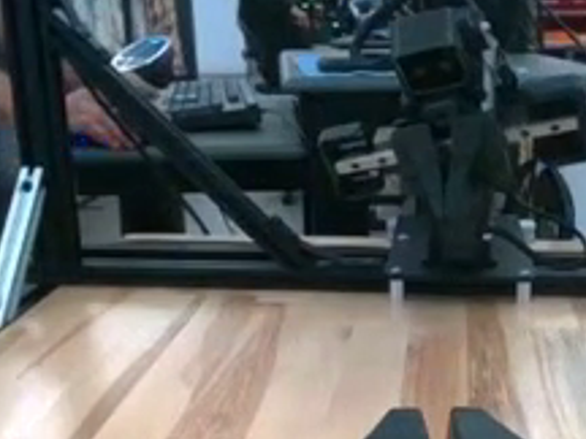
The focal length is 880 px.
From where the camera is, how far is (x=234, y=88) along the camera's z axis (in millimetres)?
1435

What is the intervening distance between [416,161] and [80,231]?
0.320 m

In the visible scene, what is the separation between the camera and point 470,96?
2.099 ft

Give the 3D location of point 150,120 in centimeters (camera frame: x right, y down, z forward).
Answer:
(-12.4, -8.5, 79.9)

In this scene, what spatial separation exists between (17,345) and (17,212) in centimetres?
14.0

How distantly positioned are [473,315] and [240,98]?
728 mm

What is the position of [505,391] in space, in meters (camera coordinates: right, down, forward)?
(0.140, 0.113, 0.560)

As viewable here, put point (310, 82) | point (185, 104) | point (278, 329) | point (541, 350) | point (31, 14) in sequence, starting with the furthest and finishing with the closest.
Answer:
point (185, 104), point (310, 82), point (31, 14), point (278, 329), point (541, 350)

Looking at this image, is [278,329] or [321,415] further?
[278,329]

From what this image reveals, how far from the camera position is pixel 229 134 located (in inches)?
48.89

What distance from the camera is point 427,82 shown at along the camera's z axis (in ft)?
2.095

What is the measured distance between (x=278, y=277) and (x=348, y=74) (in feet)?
1.462

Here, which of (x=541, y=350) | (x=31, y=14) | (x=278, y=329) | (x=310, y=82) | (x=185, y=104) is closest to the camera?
(x=541, y=350)

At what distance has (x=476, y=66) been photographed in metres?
0.618

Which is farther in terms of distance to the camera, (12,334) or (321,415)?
(12,334)

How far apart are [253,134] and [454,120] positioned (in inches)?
23.59

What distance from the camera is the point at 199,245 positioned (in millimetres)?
851

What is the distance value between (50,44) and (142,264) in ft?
0.672

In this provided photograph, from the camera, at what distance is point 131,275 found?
816mm

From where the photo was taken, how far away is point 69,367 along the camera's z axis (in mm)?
636

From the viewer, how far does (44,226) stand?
809mm

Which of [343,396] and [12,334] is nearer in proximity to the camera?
[343,396]

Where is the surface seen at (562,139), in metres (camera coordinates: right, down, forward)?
(0.221, -0.064, 0.711)
